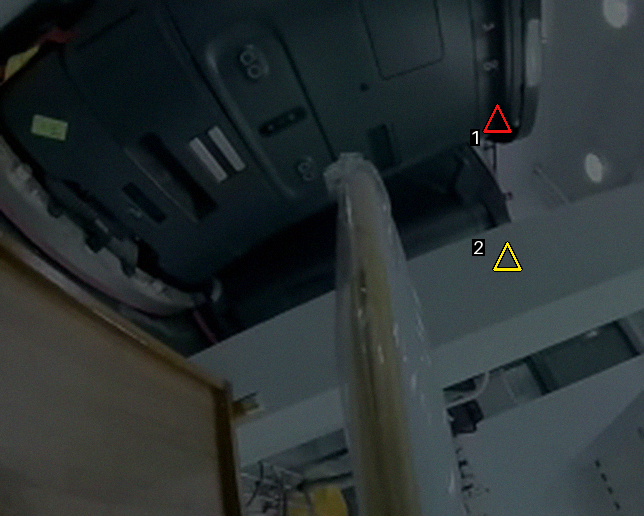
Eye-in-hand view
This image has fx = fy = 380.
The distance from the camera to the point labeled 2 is 79.4 centimetres.
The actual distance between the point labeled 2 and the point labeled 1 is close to 32.4 centimetres.
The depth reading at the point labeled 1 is 84.0 centimetres.
